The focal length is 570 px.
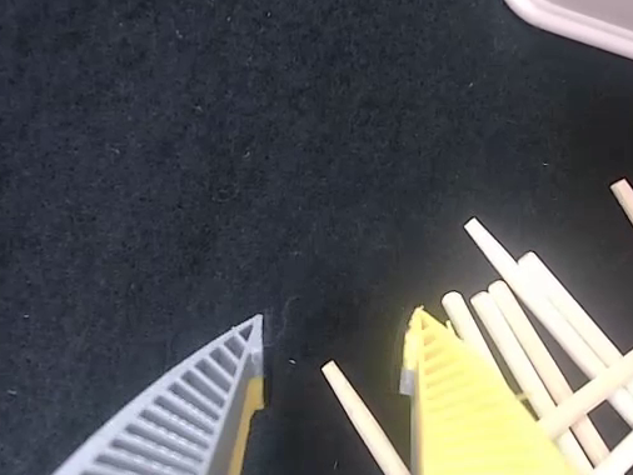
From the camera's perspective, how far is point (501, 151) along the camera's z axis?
16.0 centimetres

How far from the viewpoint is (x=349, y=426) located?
147 millimetres

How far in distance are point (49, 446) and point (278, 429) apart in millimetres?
57

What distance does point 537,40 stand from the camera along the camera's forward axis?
165mm

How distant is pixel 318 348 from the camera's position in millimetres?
150

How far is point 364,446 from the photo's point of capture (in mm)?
147

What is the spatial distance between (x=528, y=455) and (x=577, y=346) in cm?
7.1

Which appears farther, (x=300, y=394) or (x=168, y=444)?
(x=300, y=394)

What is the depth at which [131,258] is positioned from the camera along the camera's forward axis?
150 millimetres

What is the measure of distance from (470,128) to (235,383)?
3.88 inches

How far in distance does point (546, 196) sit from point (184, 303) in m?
0.103

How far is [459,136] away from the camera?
0.160 meters

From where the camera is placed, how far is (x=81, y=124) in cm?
15.5

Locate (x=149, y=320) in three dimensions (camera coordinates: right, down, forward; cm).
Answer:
(-4.3, 2.2, 14.8)

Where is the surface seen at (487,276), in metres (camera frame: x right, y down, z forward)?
(0.047, 0.011, 0.154)

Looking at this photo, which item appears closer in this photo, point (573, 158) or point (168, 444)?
point (168, 444)

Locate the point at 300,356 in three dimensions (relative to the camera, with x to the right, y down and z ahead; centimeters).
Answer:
(-0.4, 3.1, 14.9)

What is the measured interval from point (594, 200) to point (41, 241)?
0.493ft

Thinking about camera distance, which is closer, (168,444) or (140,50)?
(168,444)

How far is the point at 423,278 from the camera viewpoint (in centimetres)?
15.4

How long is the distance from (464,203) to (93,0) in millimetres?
116
